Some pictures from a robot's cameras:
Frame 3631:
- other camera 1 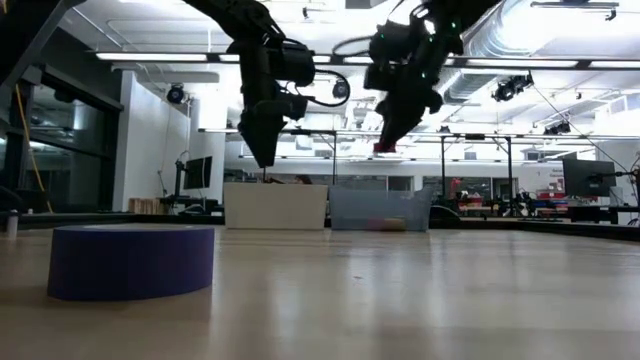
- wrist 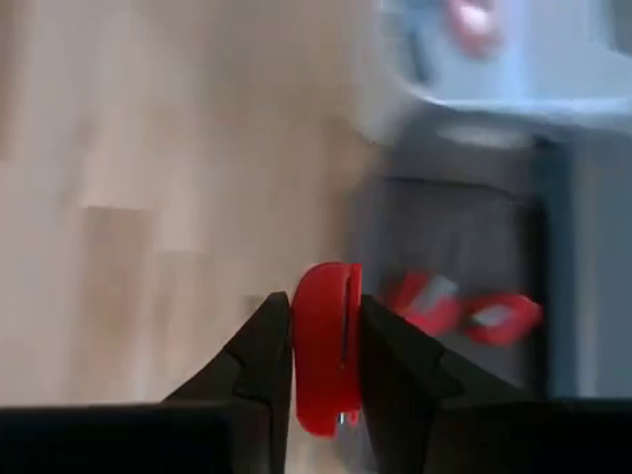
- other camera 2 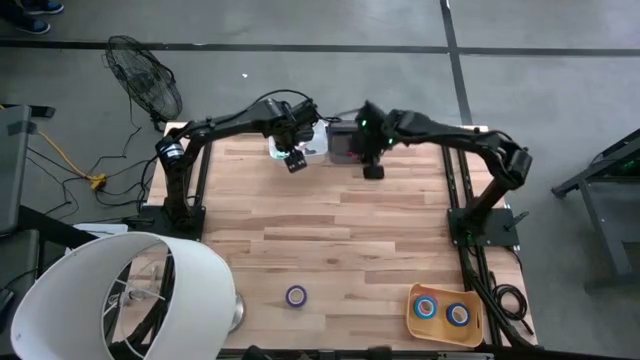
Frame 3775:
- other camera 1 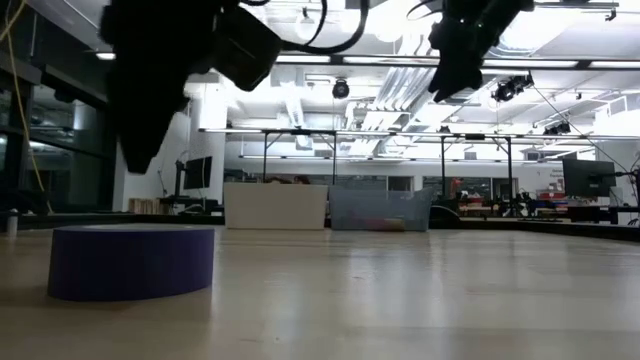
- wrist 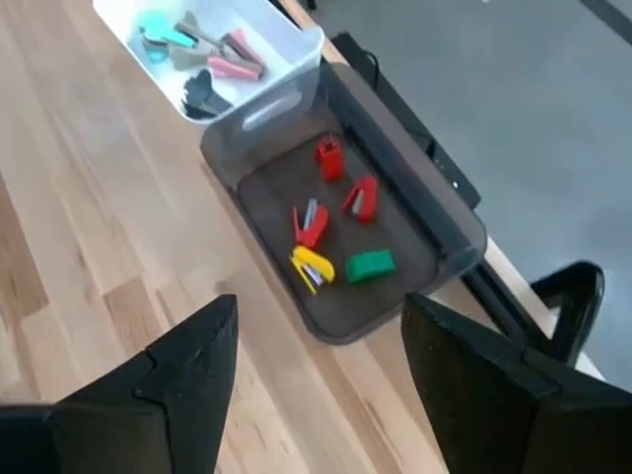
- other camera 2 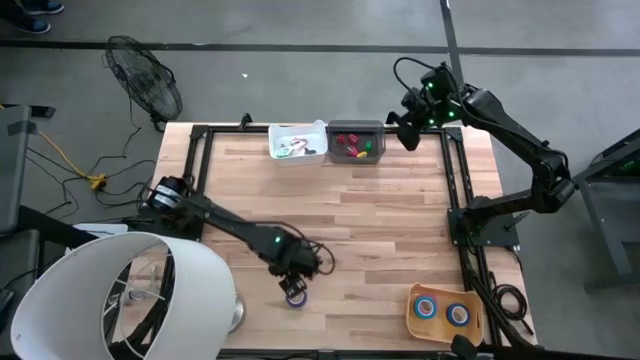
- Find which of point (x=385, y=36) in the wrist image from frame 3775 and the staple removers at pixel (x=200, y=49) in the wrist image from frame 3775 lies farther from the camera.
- Point (x=385, y=36) in the wrist image from frame 3775, it's more distant.
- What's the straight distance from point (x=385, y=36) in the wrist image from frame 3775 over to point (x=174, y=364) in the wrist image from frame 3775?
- Straight line: 165.4 centimetres.
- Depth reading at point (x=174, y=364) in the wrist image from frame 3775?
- 6.7 centimetres from the camera.
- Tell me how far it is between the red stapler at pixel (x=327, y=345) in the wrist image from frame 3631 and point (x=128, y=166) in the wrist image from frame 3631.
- approx 18.8 centimetres
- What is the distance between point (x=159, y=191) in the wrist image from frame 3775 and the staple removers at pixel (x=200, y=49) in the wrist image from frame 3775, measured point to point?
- Looks like 15.4 centimetres.
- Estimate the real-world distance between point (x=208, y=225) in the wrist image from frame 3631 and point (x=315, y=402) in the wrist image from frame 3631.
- roughly 16.4 centimetres
